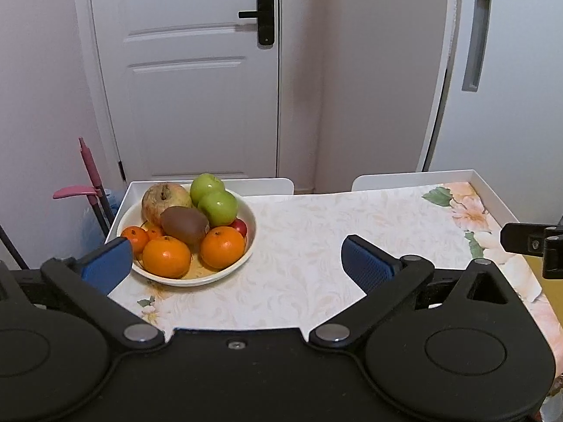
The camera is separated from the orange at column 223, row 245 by 38.7 centimeters.
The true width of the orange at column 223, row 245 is 5.7 centimeters.
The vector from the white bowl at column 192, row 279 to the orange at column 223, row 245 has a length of 5.7 centimeters.
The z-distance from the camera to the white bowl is 36.0 centimeters.
